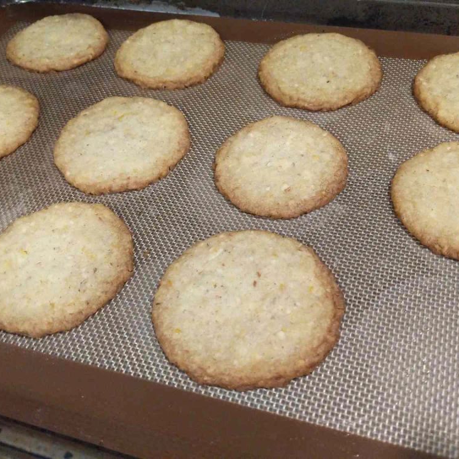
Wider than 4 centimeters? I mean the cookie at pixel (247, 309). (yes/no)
yes
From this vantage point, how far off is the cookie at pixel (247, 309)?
29 centimeters
